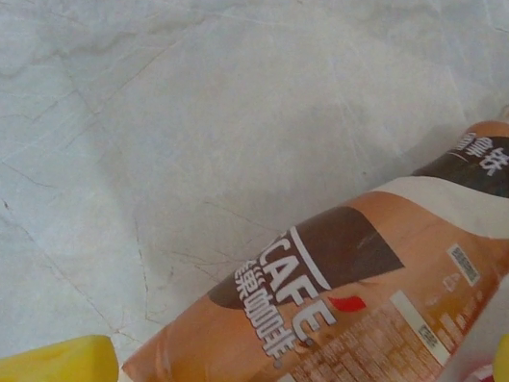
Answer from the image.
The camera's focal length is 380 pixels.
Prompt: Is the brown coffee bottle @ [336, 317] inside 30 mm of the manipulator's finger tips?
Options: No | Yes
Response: Yes

